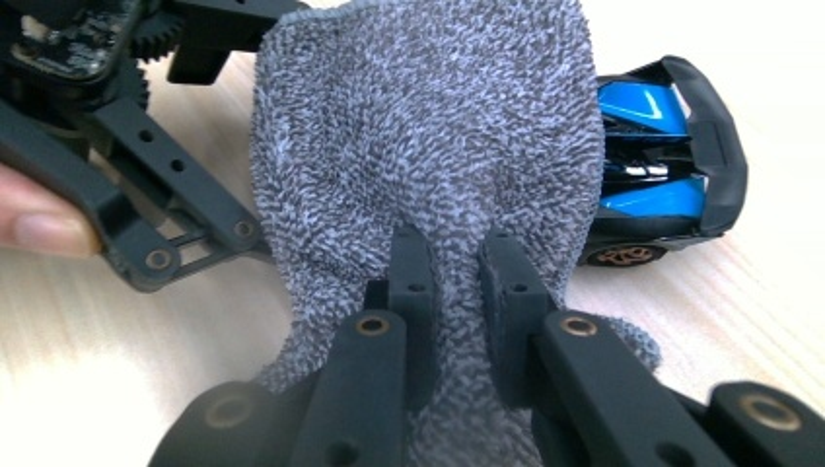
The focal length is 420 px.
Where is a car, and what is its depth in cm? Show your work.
Position in the image: (674, 183)
Endpoints: (660, 258), (679, 58)
Apparent size = sqrt((679 - 660)**2 + (258 - 58)**2) = 201 px
Real size ~ 6.9 cm
Distance = focal length * real size / apparent size = 420 * 6.9 / 201 = 14.4 cm
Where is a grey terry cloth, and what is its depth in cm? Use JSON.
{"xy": [429, 127], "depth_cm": 10.6}
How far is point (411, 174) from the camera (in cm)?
10.2
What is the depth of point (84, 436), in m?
0.14
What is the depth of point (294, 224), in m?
0.10
